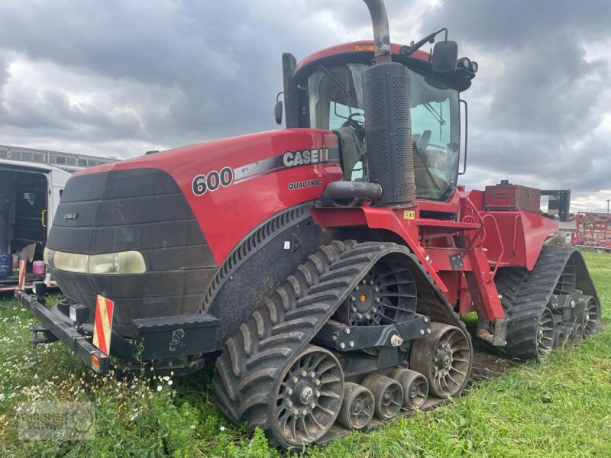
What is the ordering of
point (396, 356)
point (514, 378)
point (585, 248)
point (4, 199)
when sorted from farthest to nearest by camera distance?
point (585, 248) > point (4, 199) > point (514, 378) > point (396, 356)

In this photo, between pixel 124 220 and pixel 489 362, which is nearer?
pixel 124 220

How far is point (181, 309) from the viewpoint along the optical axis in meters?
2.99

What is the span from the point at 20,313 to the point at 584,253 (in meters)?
24.8

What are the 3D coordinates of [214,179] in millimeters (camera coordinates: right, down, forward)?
(-615, -332, 3098)

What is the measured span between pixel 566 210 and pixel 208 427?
594 centimetres

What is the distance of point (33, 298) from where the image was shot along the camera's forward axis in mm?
3967

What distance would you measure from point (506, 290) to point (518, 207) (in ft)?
3.46

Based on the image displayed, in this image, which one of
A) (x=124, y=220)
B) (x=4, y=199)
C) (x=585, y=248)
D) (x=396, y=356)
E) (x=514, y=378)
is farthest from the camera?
(x=585, y=248)

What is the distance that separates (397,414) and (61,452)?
232 centimetres

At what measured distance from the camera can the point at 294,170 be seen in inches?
142

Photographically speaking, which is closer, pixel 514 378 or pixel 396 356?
pixel 396 356

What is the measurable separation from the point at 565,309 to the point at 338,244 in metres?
3.84

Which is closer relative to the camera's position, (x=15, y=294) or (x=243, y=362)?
(x=243, y=362)

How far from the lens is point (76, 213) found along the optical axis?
3205 mm

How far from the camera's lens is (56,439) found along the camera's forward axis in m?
2.77

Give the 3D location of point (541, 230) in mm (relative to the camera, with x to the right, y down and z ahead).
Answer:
(3089, 15, 6023)

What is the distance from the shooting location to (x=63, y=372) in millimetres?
3805

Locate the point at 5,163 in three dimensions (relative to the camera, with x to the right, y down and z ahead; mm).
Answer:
(-4763, -1038, 7301)

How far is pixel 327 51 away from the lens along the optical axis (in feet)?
14.4

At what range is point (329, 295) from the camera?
10.3 ft

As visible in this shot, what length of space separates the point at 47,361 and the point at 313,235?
2.63 meters

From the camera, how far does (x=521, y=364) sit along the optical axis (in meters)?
5.10
